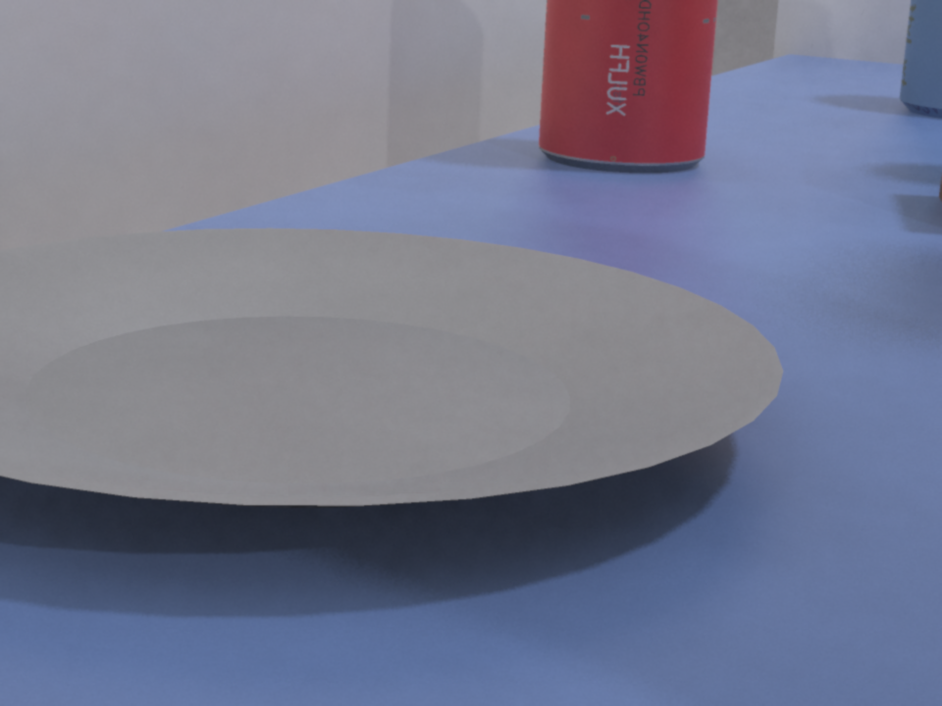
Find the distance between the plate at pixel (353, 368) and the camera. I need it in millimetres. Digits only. 399
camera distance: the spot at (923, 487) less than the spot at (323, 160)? Yes
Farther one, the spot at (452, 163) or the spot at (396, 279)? spot at (452, 163)
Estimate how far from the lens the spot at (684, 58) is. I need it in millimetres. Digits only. 691
